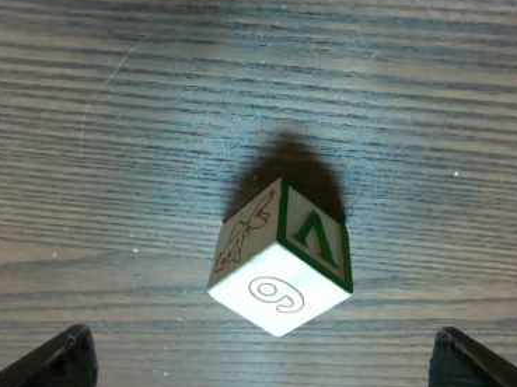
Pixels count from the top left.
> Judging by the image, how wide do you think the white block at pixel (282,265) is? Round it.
My estimate is 4 cm.
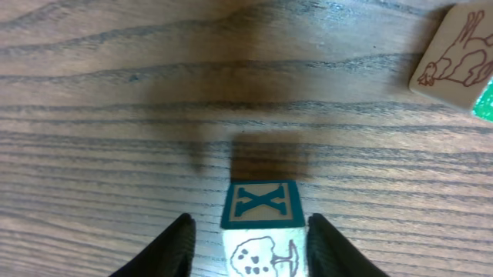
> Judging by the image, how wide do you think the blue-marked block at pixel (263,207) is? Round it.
My estimate is 3 cm.
